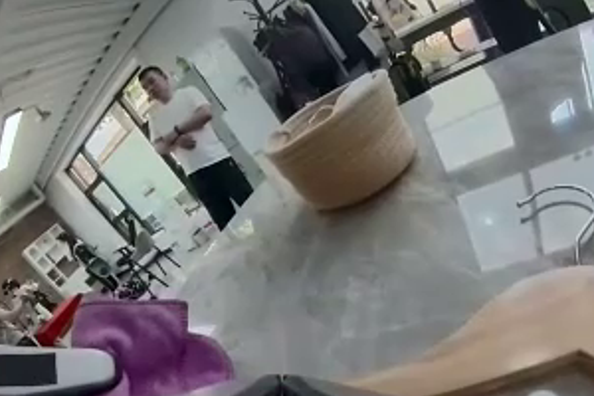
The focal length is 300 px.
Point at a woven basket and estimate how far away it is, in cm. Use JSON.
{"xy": [337, 145], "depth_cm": 26.8}
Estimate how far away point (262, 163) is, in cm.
307.8
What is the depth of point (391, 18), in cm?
211.4
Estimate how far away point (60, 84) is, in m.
3.073
